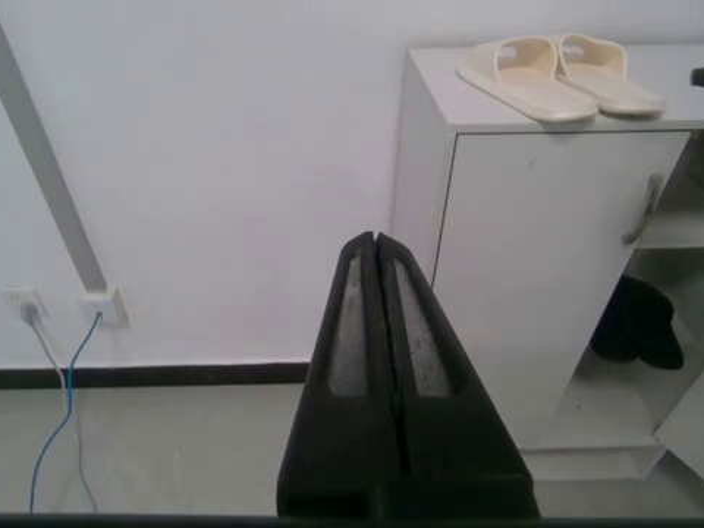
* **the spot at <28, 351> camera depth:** 32.4 in
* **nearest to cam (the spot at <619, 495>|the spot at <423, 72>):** the spot at <423, 72>
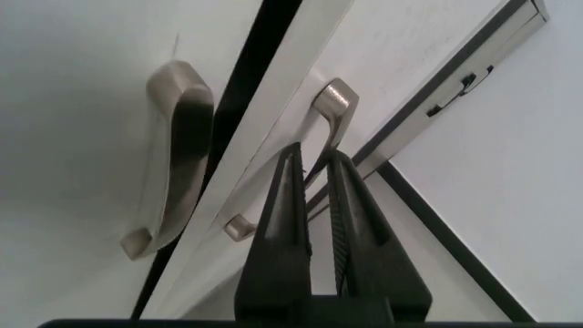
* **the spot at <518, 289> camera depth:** 31.5 in
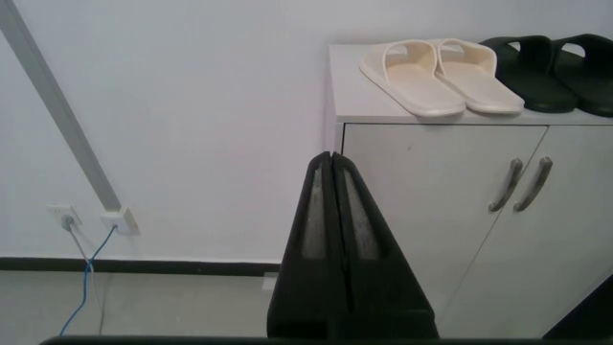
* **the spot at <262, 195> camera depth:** 26.6 in
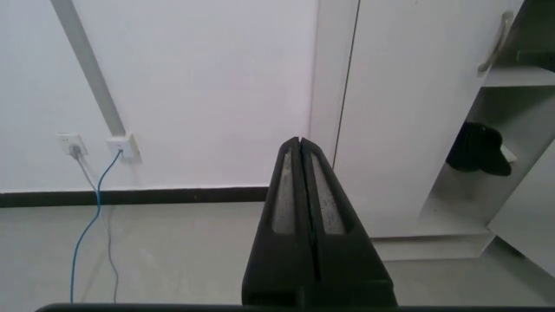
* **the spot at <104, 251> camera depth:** 28.7 in
